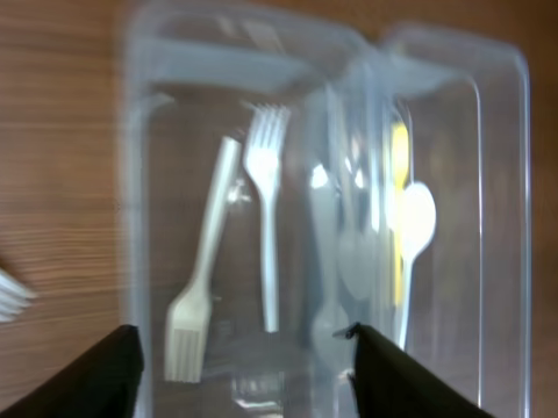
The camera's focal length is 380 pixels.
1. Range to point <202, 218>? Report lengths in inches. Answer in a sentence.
Point <202, 218> is at a depth of 10.6 in.
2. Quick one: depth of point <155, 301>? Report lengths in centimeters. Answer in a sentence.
The z-distance from the camera to point <155, 301> is 25.3 cm.
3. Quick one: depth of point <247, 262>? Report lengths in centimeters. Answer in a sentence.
The depth of point <247, 262> is 28.5 cm.
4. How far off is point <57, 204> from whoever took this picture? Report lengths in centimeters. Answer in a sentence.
From where the picture was taken, point <57, 204> is about 22.4 cm away.
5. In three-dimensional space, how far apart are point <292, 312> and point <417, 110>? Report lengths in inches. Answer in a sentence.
The estimated distance from point <417, 110> to point <292, 312> is 8.7 in.
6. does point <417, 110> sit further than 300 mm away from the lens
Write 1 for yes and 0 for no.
1
